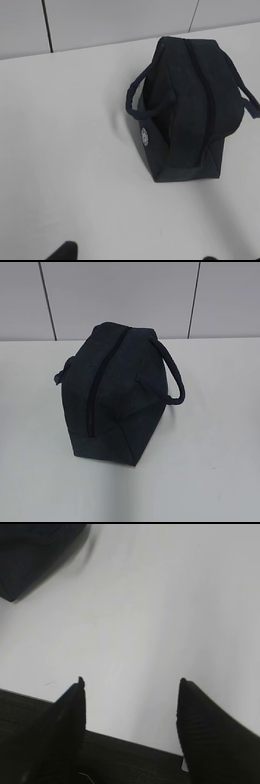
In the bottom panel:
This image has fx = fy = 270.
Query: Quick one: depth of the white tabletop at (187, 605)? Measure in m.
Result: 0.455 m
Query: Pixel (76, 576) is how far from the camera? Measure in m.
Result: 0.481 m
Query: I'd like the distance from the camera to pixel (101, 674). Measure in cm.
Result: 41.2 cm
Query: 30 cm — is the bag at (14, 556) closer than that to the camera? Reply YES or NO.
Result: NO
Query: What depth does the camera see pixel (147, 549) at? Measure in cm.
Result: 50.3 cm
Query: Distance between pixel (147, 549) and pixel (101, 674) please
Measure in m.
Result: 0.262 m
